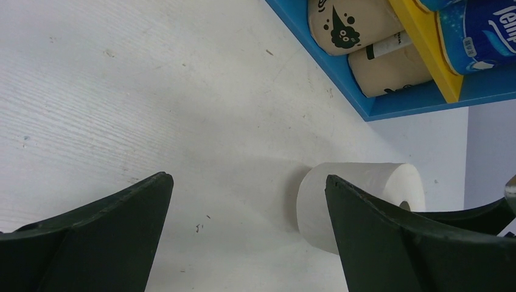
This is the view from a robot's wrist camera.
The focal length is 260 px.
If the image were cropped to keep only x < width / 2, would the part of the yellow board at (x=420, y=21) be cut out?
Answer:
yes
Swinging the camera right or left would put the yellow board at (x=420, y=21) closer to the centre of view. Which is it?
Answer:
right
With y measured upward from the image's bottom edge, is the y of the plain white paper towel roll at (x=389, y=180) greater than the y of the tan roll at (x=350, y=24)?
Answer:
no
